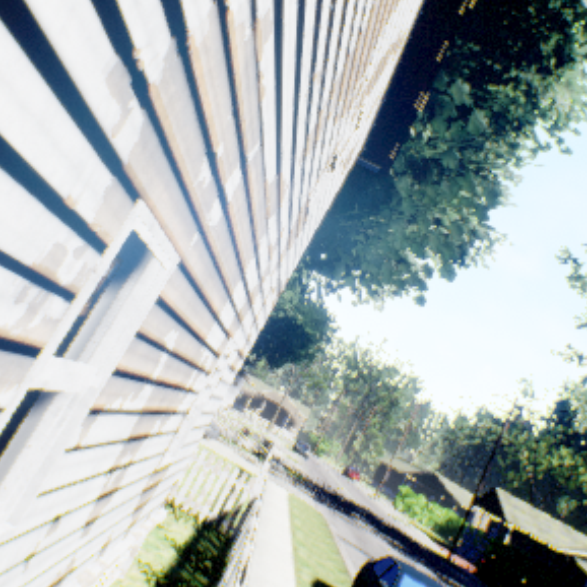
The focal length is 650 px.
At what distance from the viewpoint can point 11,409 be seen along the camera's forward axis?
245 centimetres

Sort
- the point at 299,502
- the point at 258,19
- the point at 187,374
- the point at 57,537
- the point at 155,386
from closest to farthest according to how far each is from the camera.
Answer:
1. the point at 258,19
2. the point at 57,537
3. the point at 155,386
4. the point at 187,374
5. the point at 299,502

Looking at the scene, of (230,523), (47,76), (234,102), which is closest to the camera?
(47,76)

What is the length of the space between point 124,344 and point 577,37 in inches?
715

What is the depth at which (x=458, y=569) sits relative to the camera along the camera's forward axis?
42.2m

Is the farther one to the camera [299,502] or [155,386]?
[299,502]

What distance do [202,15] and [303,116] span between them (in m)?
2.73

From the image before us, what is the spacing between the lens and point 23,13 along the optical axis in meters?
1.37

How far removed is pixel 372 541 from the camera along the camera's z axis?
1271 inches

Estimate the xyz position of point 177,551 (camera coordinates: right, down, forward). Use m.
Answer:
(-2.16, 4.76, 12.67)

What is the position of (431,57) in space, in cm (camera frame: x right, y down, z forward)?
(213, -365, 970)

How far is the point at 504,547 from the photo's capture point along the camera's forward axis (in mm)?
44666

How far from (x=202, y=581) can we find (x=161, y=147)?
1085 centimetres

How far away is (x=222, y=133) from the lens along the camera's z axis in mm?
3162

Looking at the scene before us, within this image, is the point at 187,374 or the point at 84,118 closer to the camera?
the point at 84,118

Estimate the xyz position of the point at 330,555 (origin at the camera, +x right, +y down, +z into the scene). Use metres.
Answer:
(1.15, 8.04, 21.04)

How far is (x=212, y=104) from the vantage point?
280 cm

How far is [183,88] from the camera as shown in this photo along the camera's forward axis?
241cm

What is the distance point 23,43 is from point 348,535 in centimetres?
3053

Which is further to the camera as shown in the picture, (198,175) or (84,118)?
(198,175)

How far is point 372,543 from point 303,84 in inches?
1192

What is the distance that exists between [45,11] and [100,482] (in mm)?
3945

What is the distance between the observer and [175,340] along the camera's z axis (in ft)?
15.4
